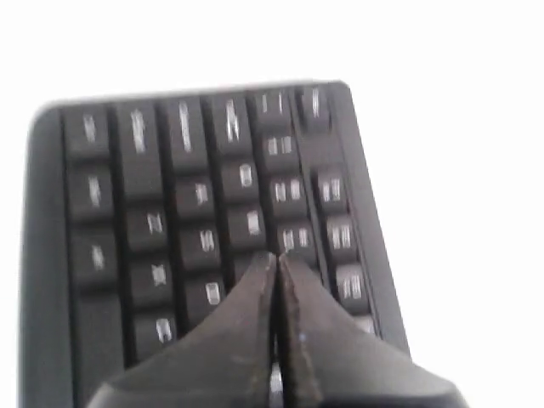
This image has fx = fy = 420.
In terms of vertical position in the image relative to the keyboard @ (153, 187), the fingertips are further down.
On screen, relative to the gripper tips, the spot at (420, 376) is lower.
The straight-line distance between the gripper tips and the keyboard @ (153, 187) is 2.9 in.
